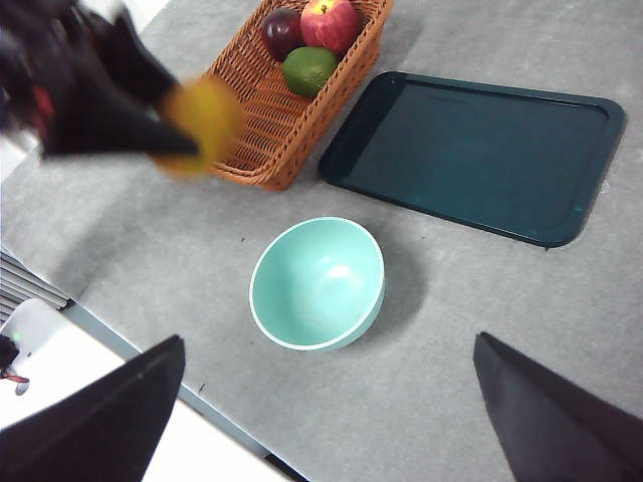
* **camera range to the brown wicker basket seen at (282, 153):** 45.3 centimetres
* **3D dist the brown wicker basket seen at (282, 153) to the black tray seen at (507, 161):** 21.6 centimetres
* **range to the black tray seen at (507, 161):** 42.7 centimetres
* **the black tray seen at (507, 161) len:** 26.8 centimetres
